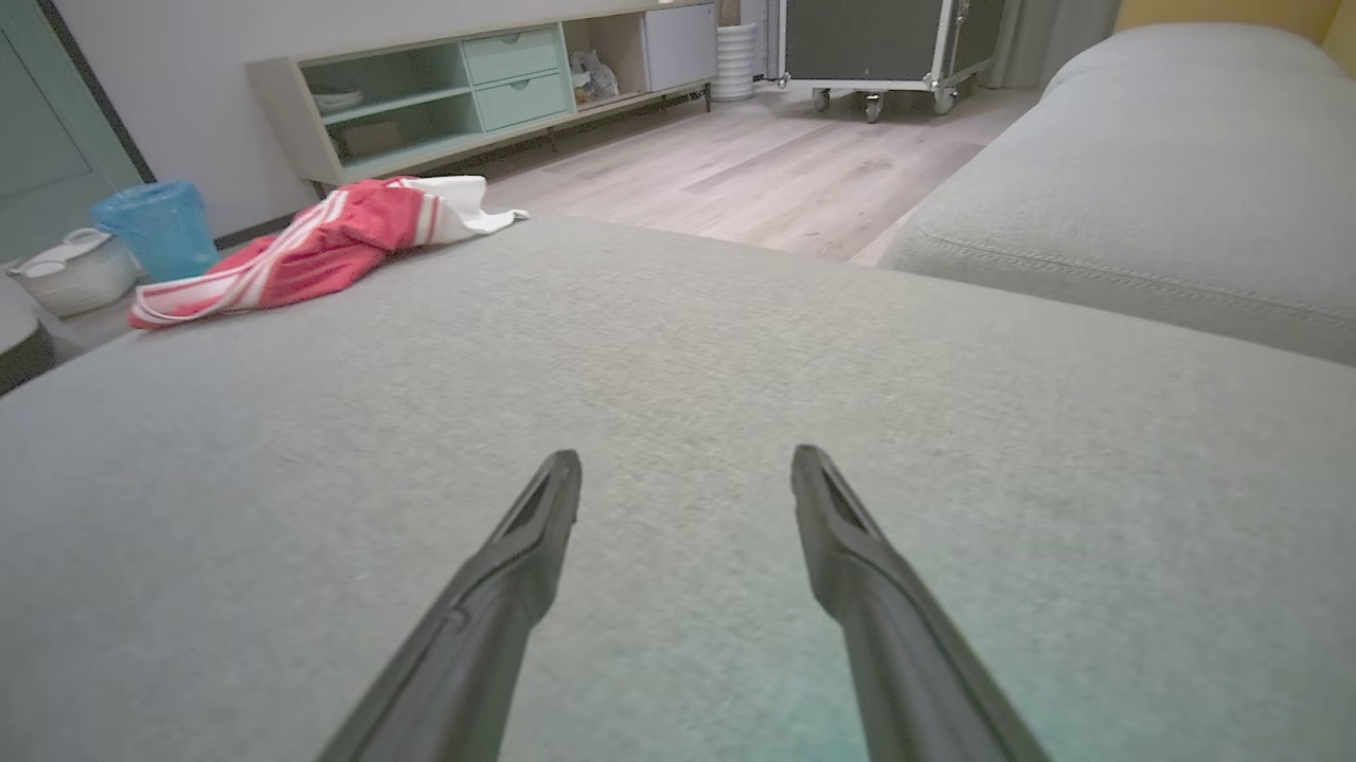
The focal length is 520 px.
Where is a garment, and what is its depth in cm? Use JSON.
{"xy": [378, 218], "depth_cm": 38.8}
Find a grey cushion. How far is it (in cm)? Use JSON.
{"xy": [266, 464], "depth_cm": 22.0}
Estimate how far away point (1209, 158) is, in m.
0.462
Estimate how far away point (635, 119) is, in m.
2.766
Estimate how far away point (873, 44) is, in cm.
208.8
